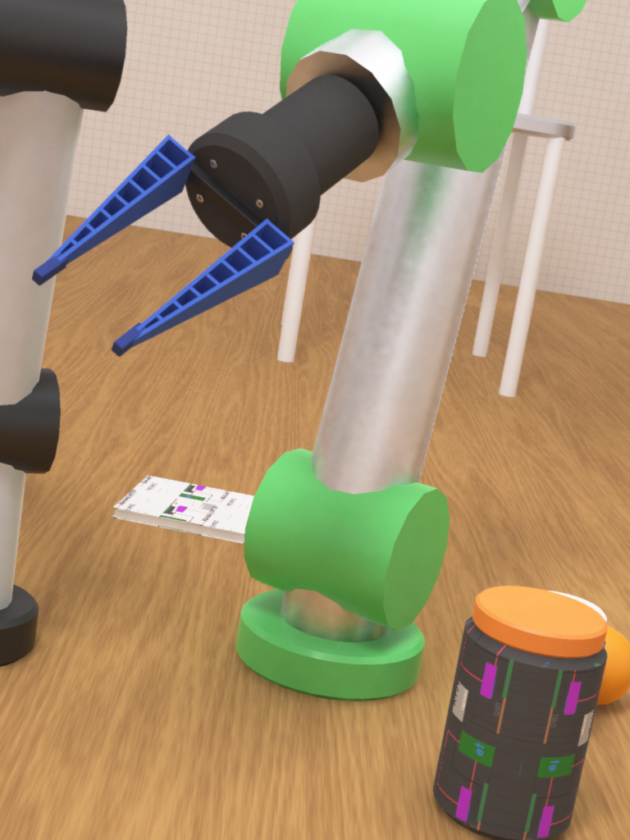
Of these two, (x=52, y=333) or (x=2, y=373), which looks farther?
(x=52, y=333)

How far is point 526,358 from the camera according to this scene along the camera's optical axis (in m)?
2.722

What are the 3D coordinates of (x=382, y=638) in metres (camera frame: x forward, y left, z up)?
(1.025, -0.051, -0.166)

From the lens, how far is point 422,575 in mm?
1022

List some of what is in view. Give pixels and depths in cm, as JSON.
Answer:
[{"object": "jar", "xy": [521, 714], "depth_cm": 80.3}]

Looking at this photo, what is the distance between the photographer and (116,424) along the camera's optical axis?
167.3 cm

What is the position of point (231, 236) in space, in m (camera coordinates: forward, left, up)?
(0.765, 0.047, 0.104)

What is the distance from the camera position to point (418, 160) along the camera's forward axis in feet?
2.753

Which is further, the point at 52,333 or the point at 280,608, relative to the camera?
the point at 52,333

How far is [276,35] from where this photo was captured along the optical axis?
3.894 m

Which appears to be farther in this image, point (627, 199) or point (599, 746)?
point (627, 199)

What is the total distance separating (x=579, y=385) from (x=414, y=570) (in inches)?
61.34

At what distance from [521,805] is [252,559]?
294 mm

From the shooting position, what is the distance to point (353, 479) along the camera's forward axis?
0.989 metres

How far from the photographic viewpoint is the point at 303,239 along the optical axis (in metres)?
2.217

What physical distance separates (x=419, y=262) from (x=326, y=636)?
28.5 centimetres

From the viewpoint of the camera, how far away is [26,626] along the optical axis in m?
0.960

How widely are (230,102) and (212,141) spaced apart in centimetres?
330.1
